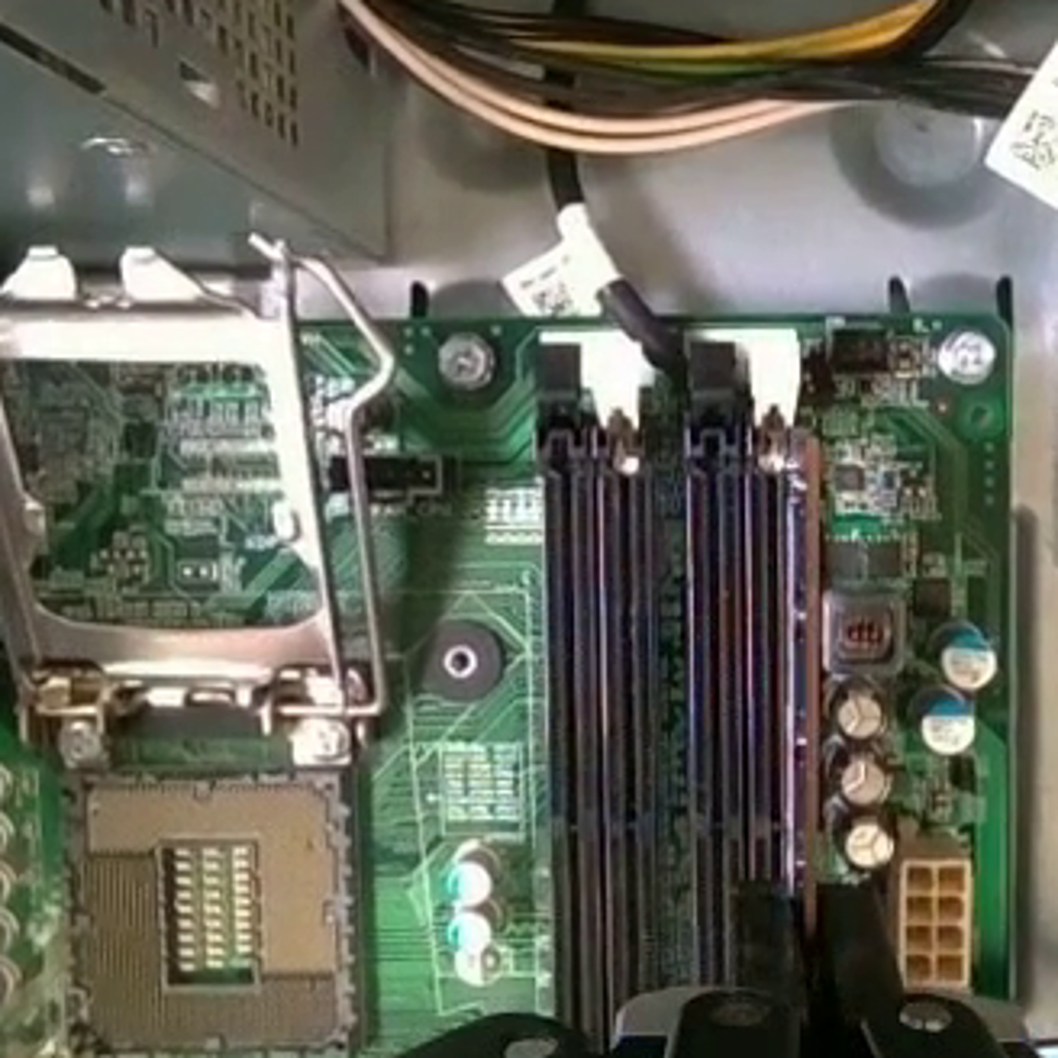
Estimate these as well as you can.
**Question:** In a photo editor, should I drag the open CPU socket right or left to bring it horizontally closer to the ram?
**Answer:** Right

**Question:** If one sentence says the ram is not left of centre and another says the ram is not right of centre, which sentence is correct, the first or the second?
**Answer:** The first

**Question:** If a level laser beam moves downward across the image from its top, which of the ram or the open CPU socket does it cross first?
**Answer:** The ram

